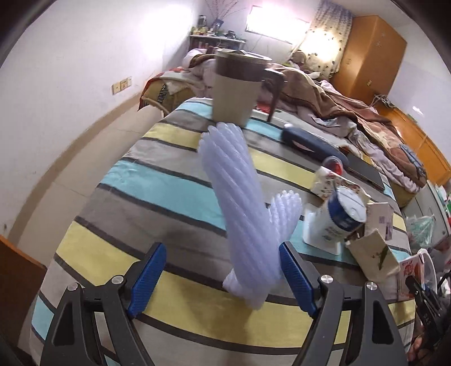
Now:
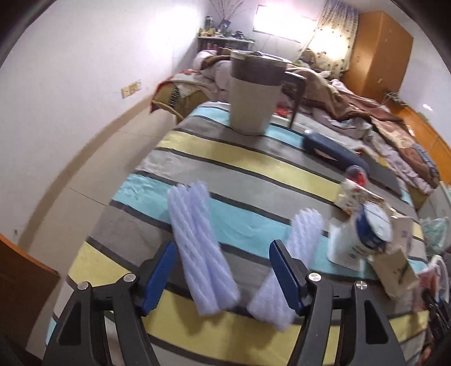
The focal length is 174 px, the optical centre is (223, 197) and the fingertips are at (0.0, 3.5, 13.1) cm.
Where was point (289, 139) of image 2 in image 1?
[268, 132]
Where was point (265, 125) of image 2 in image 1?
[245, 118]
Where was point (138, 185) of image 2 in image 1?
[124, 169]
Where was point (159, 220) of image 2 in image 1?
[142, 200]
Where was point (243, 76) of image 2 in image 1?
[226, 72]
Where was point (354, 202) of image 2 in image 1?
[328, 188]
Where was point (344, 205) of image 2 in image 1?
[319, 192]
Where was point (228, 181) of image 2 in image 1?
[208, 167]
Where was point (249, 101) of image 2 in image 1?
[231, 96]
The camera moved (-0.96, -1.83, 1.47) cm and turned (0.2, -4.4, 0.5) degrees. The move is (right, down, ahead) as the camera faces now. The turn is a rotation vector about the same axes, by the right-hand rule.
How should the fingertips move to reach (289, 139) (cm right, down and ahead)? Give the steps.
In image 1: (268, 132)
Lens distortion: small
Corrected for the turn = (268, 132) rotated by (-0.2, 4.4, -0.5) degrees = (282, 131)
Shift in y = 131 - 139 = -8 px, too small to triangulate
Depth by eye ≈ 28.2 cm
Right of the camera ≈ 11.7 cm
Down from the camera ≈ -10.3 cm
Offset = (right, down, depth) - fingertips = (11.7, -10.3, 28.2) - (0.0, 3.5, 13.1) = (11.7, -13.8, 15.1) cm
Is that point where the fingertips would close? no
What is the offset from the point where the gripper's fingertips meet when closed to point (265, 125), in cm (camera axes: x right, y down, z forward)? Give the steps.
In image 1: (245, 118)
Lens distortion: small
Corrected for the turn = (245, 118) rotated by (-0.2, 4.4, -0.5) degrees = (258, 117)
Shift in y = 117 - 125 = -8 px, too small to triangulate
Depth by eye ≈ 26.5 cm
Right of the camera ≈ 7.0 cm
Down from the camera ≈ -12.0 cm
Offset = (right, down, depth) - fingertips = (7.0, -12.0, 26.5) - (0.0, 3.5, 13.1) = (7.0, -15.5, 13.4) cm
Is that point where the fingertips would close? no
